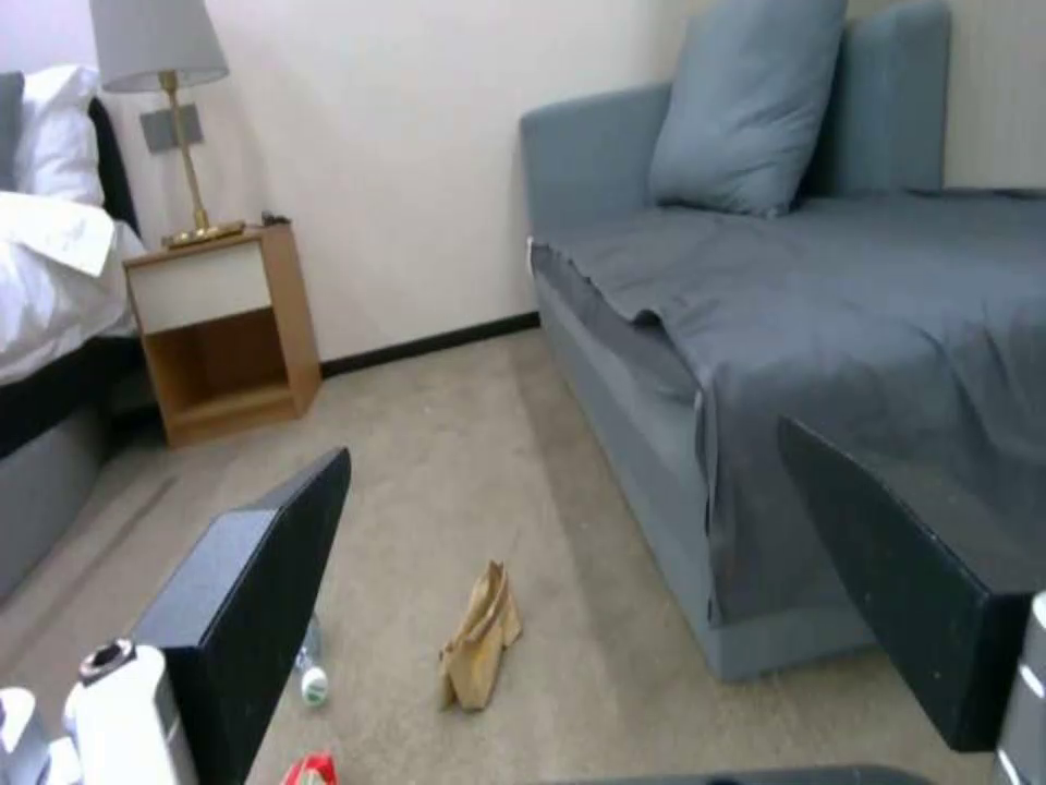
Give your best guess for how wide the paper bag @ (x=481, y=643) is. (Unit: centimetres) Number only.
7.0

